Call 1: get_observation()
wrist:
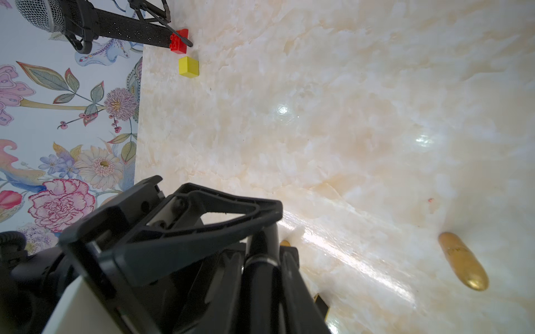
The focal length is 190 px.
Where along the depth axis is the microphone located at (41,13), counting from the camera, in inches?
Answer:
10.3 in
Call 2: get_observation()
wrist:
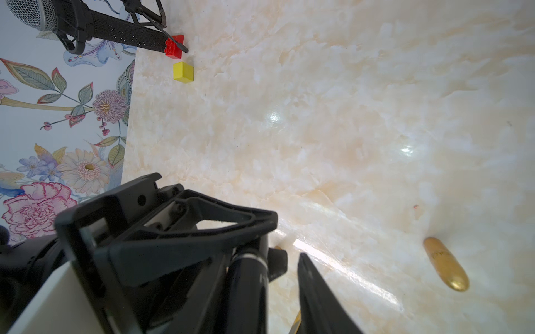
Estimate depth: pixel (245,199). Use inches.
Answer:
13.3 in
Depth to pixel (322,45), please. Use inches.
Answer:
10.4 in
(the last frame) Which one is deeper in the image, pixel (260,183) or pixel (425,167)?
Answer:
Pixel (260,183)
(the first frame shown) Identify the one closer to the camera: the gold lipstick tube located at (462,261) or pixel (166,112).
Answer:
The gold lipstick tube located at (462,261)
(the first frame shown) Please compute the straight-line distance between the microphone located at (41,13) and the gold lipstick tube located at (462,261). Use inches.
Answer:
21.9 in
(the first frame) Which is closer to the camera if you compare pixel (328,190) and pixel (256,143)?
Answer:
Pixel (328,190)
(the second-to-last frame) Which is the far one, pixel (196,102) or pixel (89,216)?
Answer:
Pixel (196,102)
